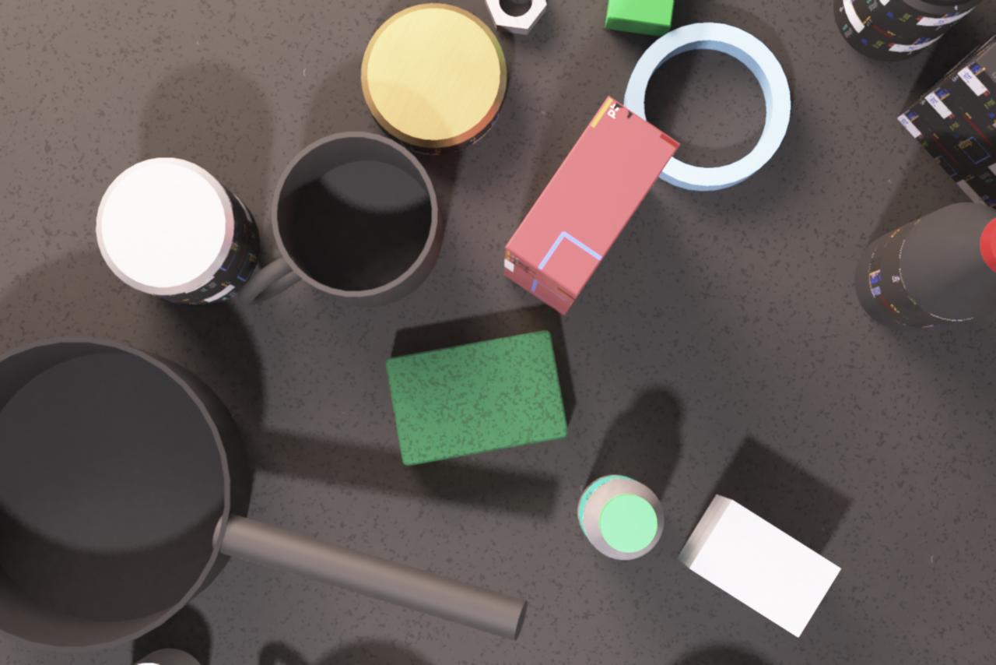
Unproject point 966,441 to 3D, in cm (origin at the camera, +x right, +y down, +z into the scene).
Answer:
(27.9, 6.5, 102.1)

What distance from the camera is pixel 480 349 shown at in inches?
39.03

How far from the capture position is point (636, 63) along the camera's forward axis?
103.2 centimetres

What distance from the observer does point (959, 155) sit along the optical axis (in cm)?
98.7

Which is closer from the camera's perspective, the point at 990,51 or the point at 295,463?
the point at 990,51

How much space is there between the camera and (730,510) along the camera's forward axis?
95.2cm

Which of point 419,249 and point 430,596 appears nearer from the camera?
point 430,596

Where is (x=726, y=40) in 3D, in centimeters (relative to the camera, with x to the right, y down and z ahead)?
(13.4, -17.2, 100.9)

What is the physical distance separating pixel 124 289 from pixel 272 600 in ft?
0.67

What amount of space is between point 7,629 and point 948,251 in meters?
0.53

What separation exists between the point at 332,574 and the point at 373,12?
34.3 cm

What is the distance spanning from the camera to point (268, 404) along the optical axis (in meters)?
1.02

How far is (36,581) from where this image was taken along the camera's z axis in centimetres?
101.3

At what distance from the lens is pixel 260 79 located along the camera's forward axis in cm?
103.2

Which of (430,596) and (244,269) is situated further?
(244,269)

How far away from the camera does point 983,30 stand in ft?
3.39

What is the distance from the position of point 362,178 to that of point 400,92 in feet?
0.20

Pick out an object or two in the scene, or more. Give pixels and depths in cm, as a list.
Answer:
- mug (352,223): 102.3 cm
- can (177,233): 91.7 cm
